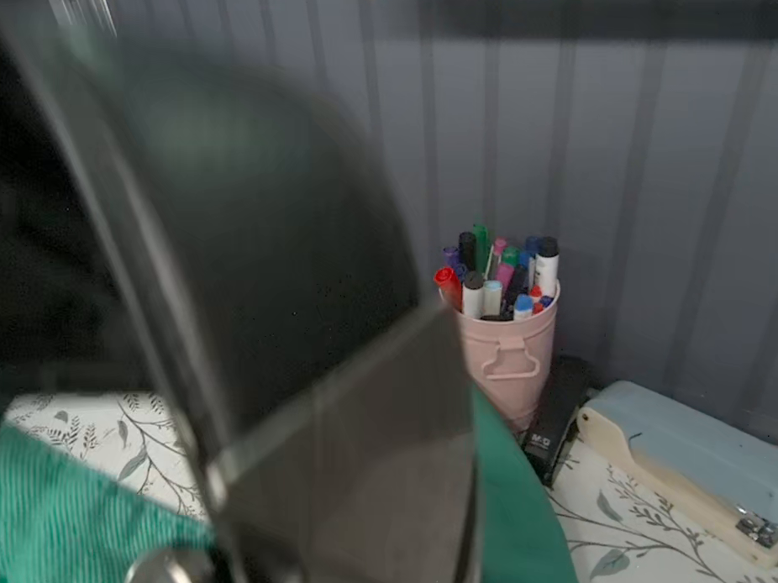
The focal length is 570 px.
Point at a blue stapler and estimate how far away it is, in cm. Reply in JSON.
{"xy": [732, 481], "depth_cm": 36.6}
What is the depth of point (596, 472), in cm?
44.6
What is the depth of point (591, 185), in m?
0.441
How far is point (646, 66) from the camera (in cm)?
37.9
